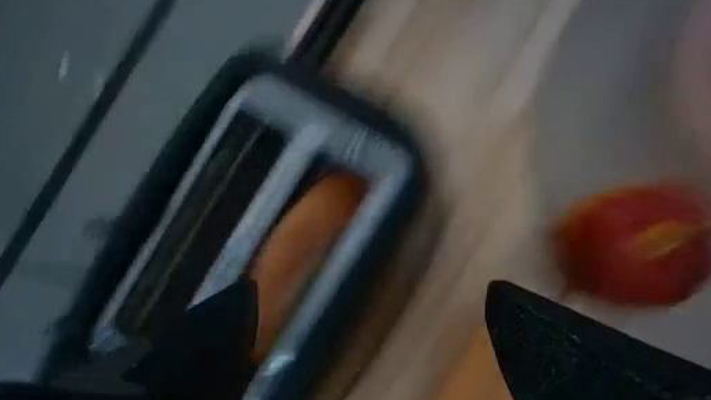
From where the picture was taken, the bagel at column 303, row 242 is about 18.4 centimetres away.
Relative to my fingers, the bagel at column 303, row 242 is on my left.
